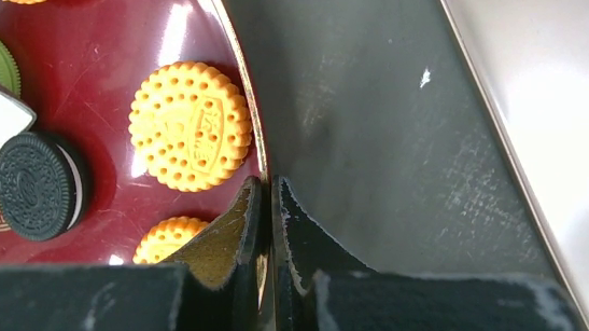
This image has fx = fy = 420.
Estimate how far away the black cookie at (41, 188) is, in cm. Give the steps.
Physical size: about 4.3 cm
Endpoints: (16, 136), (63, 231)
Apparent size = sqrt((63 - 16)^2 + (231 - 136)^2) = 106 px
Depth = focal length * physical size / apparent size = 420 * 4.3 / 106 = 17.0 cm
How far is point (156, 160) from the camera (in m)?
0.154
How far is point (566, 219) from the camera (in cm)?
13.3
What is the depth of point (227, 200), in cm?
16.1
